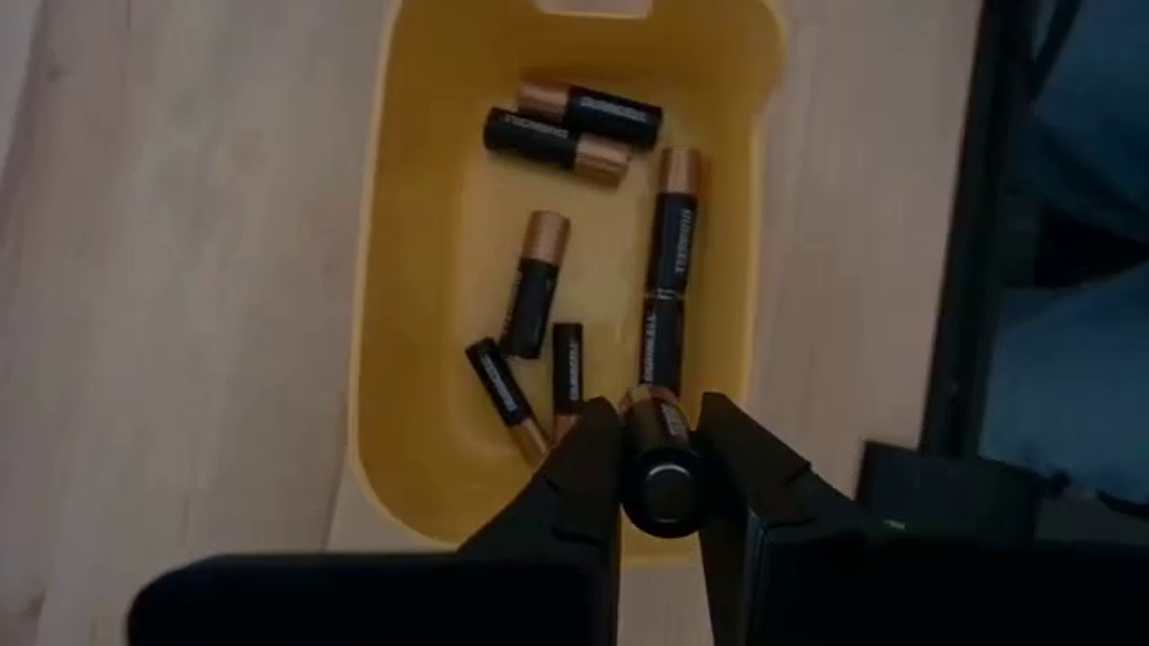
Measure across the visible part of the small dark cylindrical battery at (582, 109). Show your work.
Real size ≈ 4.7 cm
Endpoints: (519, 93), (659, 129)
Size in pixels = √((659 − 519)² + (129 − 93)²) = 145 px
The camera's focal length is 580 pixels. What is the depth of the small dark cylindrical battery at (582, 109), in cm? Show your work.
Depth = focal length × real size ÷ size in pixels = 580 × 4.7 ÷ 145 = 18.8 cm
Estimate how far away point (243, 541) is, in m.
0.195
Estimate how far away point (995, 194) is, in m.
0.206
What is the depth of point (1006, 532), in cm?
19.3
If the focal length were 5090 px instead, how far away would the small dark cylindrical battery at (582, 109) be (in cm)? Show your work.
Depth = focal length × real size ÷ size in pixels = 5090 × 4.7 ÷ 145 = 165.0 cm
